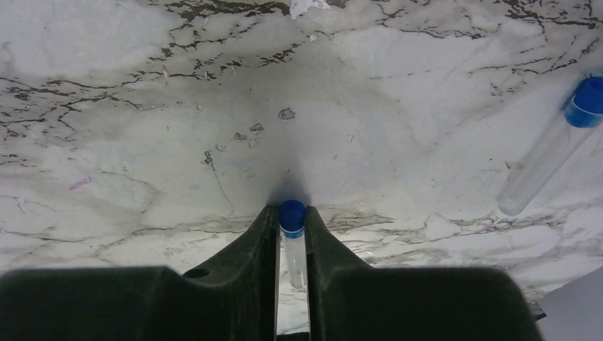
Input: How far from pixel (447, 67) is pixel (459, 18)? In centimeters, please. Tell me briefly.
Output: The direct distance between pixel (459, 18) and pixel (447, 67) works out to 1.6 cm.
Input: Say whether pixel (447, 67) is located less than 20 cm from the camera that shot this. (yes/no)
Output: Yes
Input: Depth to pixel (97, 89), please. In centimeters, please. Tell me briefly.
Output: From where the picture was taken, pixel (97, 89) is about 9.1 cm away.
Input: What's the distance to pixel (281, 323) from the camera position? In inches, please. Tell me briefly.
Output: Pixel (281, 323) has a depth from the camera of 11.3 in.
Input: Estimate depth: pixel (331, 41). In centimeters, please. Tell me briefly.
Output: Relative to the camera, pixel (331, 41) sits at a depth of 9.1 cm.
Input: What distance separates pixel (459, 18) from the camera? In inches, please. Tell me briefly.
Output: The camera is separated from pixel (459, 18) by 3.6 in.
